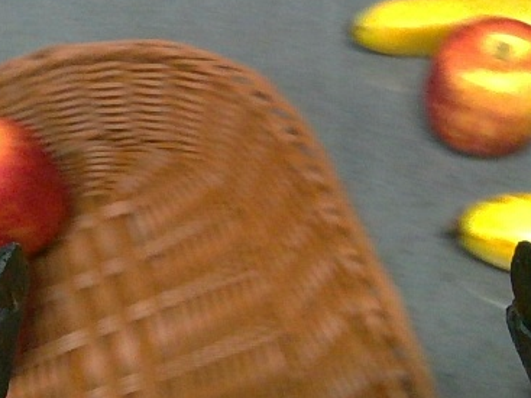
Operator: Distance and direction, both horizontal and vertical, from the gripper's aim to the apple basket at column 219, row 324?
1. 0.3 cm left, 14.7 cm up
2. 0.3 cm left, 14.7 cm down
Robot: 2.
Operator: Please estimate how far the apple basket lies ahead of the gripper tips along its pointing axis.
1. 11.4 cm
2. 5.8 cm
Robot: 1.
